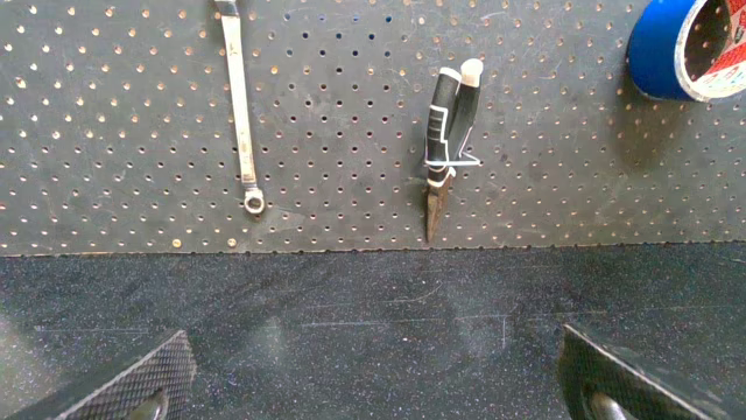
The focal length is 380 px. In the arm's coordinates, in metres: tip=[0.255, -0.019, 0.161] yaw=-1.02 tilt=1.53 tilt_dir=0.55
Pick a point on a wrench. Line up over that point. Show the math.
Wrench: at (239, 106)
Going straight down, the gripper lands: below the picture
Offset right in the picture ≈ -0.119 m
Offset up in the picture ≈ 0.238 m
Picture right, in the arm's axes = (cos(yaw), sin(yaw)) = (cos(-1.02), sin(-1.02)) = (0.523, -0.852)
Picture up, in the arm's axes = (-sin(yaw), cos(yaw)) = (0.852, 0.523)
Move = offset right · picture right + offset up · picture up = -0.119 · (0.523, -0.852) + 0.238 · (0.852, 0.523) = (0.141, 0.226) m
New position = tip + move = (0.255, -0.019) + (0.141, 0.226) = (0.396, 0.207) m
Distance to move = √(0.141² + 0.226²) = 0.266 m
Already lined up (within 0.02 m)? 0.266 ≥ 0.02, so no
